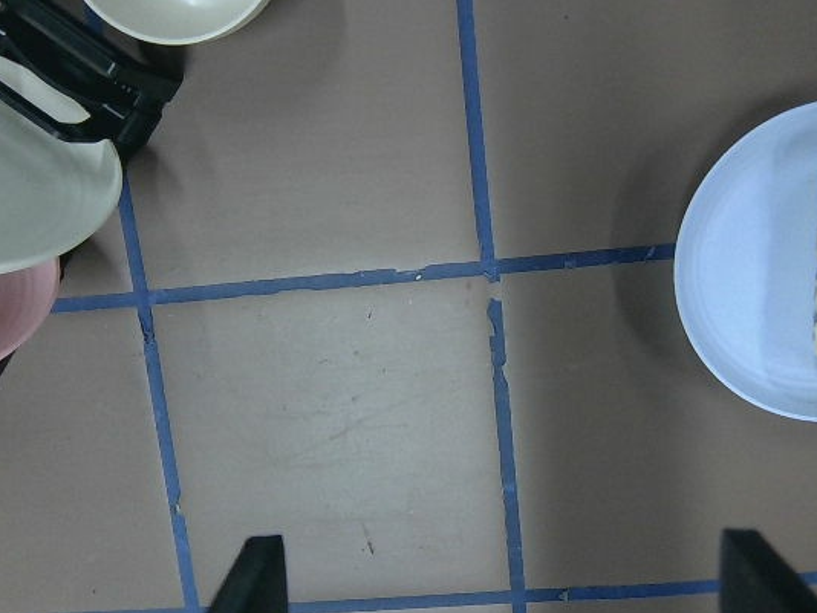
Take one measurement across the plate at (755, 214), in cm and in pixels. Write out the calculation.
Physical size ≈ 20.0 cm
Edges: (800, 106), (800, 418)
Apparent size = 418 - 106 = 312 px
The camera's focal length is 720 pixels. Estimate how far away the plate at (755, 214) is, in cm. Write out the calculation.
Distance = focal length * physical size / apparent size = 720 * 20.0 / 312 = 46.2 cm
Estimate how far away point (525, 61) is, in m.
0.456
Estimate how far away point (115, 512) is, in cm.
53.3
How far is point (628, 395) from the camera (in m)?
0.495
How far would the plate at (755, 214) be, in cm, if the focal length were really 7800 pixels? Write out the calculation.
Distance = focal length * physical size / apparent size = 7800 * 20.0 / 312 = 500.0 cm
